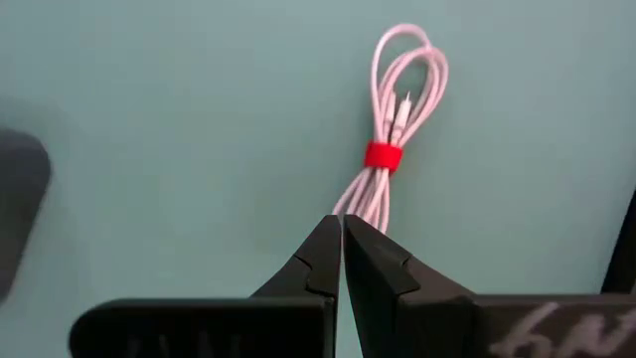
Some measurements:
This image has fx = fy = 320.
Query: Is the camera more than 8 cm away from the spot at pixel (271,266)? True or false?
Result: true
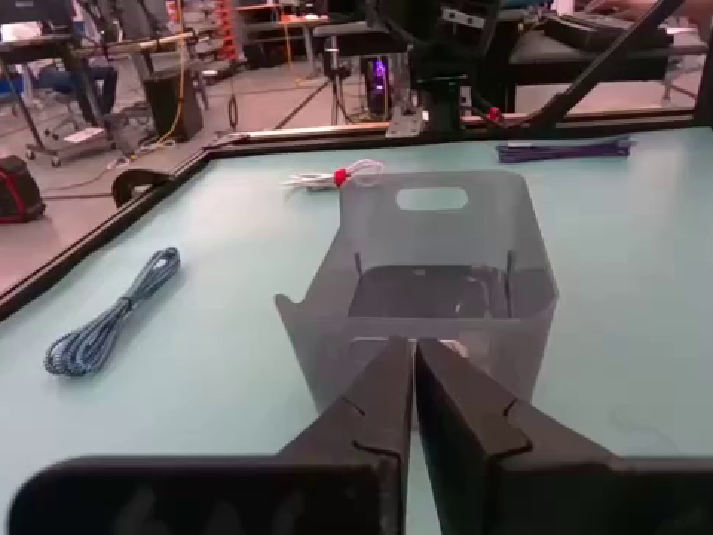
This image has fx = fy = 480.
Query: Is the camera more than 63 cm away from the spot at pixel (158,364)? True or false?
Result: false
